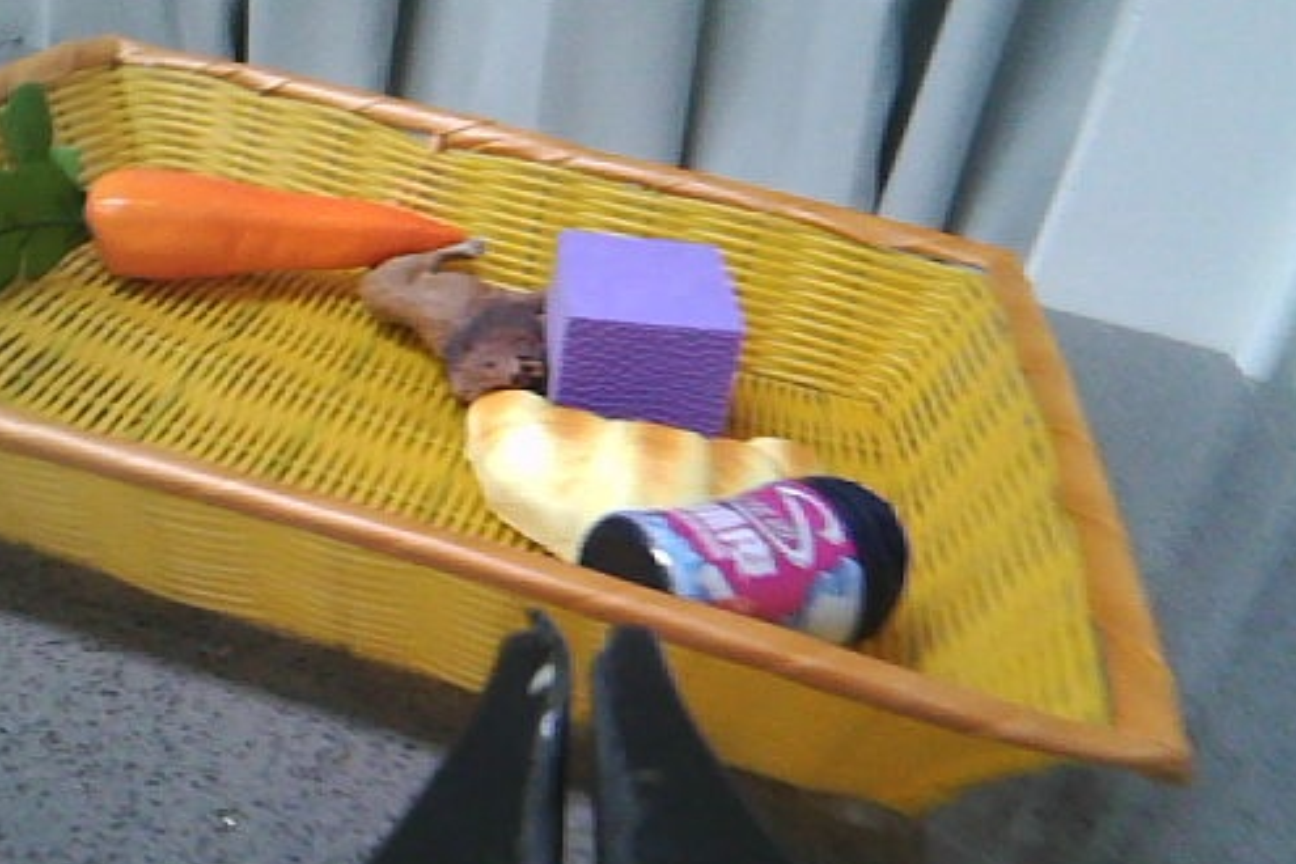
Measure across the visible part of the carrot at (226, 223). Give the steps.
Actual size ~ 13.3 cm
Edge pixels: (87, 223), (449, 223)
Size in the image = 449 - 87 = 362 px
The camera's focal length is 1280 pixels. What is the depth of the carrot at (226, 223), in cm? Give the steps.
Depth = focal length * actual size / size in the image = 1280 * 13.3 / 362 = 47.0 cm
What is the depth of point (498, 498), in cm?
38.7
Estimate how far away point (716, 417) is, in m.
0.43
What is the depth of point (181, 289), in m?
0.48
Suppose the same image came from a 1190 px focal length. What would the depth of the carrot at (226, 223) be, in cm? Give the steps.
Depth = focal length * actual size / size in the image = 1190 * 13.3 / 362 = 43.7 cm
